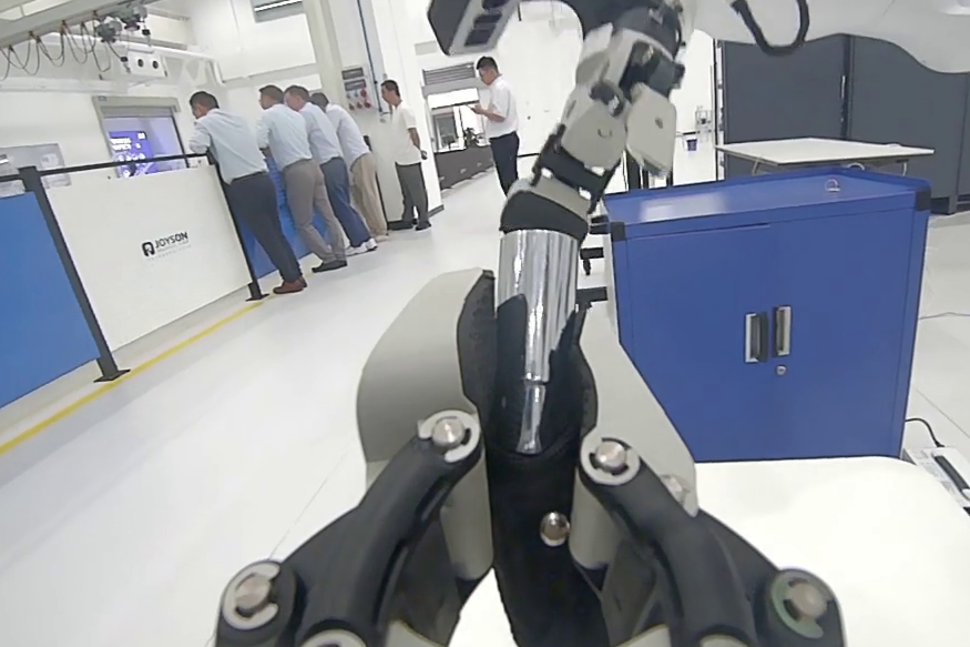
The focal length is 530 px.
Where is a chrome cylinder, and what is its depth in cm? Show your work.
Position in the image: (539, 262)
Edge pixels: (526, 453), (540, 229)
Span in the image = sqrt((540 - 526)^2 + (453 - 229)^2) = 224 px
Real span: about 5.0 cm
Distance = focal length * real span / span in the image = 530 * 5.0 / 224 = 11.8 cm
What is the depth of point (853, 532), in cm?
50.0
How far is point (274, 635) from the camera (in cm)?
6.9
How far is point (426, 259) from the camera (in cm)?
468.9
